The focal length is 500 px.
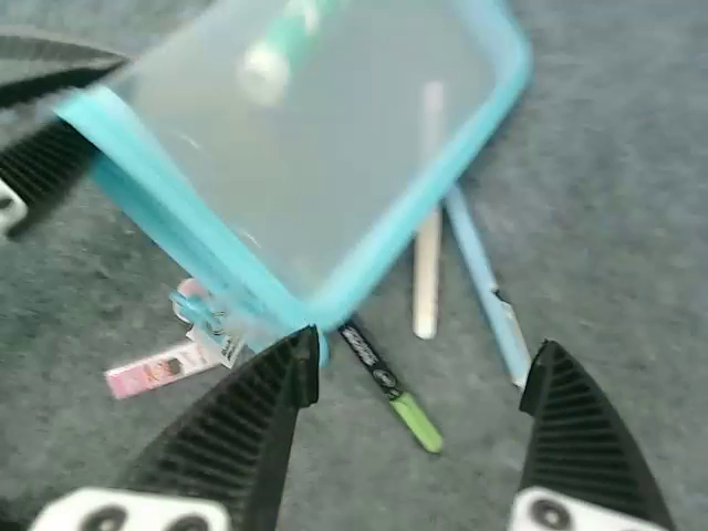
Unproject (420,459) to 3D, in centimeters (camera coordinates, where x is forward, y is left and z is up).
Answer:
(29.7, -3.3, -11.5)

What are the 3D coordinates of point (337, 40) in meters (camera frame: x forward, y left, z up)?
(0.233, 0.012, 0.105)

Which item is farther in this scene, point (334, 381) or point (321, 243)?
point (334, 381)

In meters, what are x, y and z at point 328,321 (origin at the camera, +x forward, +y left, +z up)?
(0.211, 0.016, -0.024)

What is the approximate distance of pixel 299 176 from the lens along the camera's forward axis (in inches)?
8.52

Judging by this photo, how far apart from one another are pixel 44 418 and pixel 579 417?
0.906 feet

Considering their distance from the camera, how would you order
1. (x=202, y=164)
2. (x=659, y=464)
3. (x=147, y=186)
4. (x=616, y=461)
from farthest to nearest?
(x=659, y=464) > (x=202, y=164) > (x=147, y=186) > (x=616, y=461)

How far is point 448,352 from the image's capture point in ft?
0.966

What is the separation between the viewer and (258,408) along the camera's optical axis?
0.100 meters

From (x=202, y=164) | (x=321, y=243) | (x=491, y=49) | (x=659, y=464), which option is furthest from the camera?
(x=659, y=464)

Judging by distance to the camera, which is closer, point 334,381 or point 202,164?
point 202,164

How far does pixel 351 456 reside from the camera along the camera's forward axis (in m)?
0.291

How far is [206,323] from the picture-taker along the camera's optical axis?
10.52 inches

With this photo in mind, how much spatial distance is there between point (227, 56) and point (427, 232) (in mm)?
136

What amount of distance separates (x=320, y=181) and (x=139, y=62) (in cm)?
8.2

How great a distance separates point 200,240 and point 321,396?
0.445 feet

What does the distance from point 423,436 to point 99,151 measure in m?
0.221

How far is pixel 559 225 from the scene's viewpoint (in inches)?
11.74

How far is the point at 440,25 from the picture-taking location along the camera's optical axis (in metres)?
0.260

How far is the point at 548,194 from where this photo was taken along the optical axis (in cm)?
29.5

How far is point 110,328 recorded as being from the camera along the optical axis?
0.267 metres

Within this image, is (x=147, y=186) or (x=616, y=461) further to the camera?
(x=147, y=186)

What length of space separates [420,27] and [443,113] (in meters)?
0.044
